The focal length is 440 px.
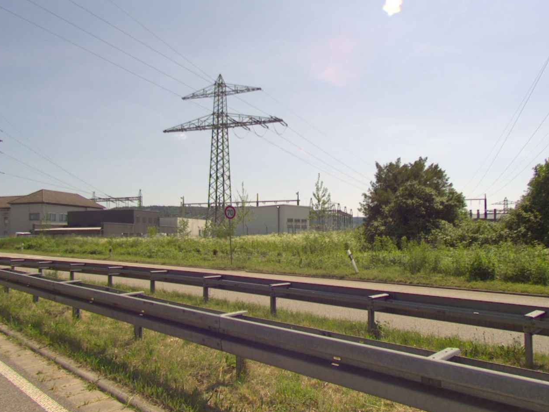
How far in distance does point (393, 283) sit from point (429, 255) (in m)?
1.94

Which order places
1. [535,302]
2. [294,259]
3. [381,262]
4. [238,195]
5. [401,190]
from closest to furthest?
[535,302] → [381,262] → [294,259] → [401,190] → [238,195]

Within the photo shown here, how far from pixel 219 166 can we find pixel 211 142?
3506mm

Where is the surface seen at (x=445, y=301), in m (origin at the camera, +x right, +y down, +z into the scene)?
(4.40, 2.38, 11.21)

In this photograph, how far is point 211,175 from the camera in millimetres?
60949

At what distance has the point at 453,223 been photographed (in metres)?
26.4

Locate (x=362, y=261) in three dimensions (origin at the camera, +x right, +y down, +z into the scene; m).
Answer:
(4.15, 2.58, 20.69)

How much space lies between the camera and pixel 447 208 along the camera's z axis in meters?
26.9

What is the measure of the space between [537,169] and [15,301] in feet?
81.2

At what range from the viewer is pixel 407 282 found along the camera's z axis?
52.7 feet

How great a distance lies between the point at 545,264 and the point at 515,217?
8.97 meters

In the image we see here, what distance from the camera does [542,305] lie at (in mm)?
10497

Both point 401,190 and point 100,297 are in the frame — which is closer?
point 100,297

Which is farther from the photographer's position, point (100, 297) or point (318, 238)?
point (318, 238)

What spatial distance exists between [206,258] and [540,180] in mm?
18843

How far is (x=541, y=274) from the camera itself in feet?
46.7

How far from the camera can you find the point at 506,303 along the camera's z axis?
1078 cm

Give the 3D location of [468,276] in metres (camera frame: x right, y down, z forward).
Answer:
(6.79, 2.41, 15.34)

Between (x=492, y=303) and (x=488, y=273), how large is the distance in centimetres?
486

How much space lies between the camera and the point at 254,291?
27.4ft

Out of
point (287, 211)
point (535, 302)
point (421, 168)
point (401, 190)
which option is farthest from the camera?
point (287, 211)

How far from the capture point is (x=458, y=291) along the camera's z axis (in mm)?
13920

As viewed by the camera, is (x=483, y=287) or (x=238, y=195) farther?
(x=238, y=195)
